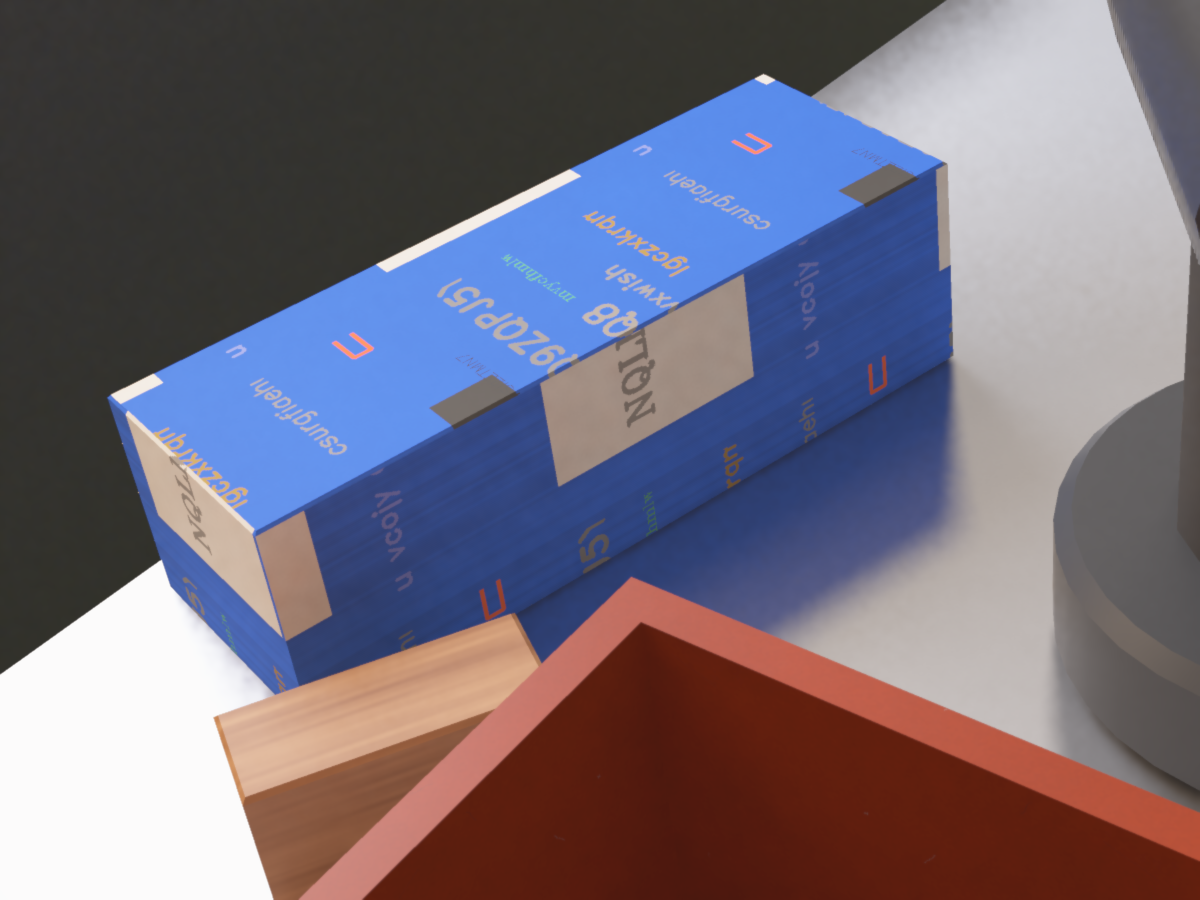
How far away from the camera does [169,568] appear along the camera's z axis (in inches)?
21.50

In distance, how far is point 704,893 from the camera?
0.378 meters

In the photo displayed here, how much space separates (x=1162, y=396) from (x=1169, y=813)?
0.228 metres

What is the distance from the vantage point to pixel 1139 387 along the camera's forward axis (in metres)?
0.571

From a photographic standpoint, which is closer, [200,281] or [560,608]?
[560,608]

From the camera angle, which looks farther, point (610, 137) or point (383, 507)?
point (610, 137)

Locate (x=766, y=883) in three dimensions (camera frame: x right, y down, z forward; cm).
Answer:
(2.8, 7.3, 36.3)

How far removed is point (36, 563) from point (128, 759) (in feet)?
0.955

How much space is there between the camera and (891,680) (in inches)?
19.55

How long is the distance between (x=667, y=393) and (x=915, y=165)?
0.300 feet

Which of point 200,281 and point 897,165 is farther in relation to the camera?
point 200,281

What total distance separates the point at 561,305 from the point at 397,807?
22.5 centimetres

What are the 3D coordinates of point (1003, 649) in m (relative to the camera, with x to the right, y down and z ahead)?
(0.094, 0.046, 0.500)

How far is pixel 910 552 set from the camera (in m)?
0.531

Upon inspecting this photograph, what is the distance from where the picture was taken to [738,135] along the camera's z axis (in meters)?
0.577

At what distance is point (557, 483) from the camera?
518 millimetres

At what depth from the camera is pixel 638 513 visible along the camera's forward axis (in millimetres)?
541
